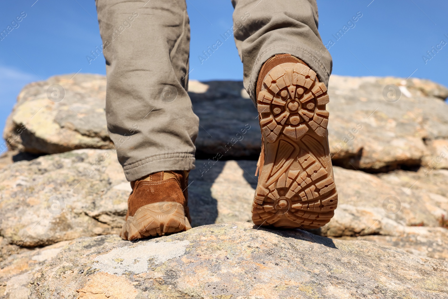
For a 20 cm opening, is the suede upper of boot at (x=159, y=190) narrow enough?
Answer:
Yes.
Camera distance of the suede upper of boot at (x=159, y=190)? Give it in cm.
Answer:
Around 71.4 cm.
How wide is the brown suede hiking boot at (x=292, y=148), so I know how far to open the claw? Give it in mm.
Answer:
95 mm wide.
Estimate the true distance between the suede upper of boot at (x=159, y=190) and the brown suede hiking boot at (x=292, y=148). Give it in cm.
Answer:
That's roughly 22.4 cm.
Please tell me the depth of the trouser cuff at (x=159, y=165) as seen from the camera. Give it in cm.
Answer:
71.6 cm from the camera.
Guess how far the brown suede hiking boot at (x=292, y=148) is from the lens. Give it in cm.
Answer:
Somewhere near 64.3 cm.
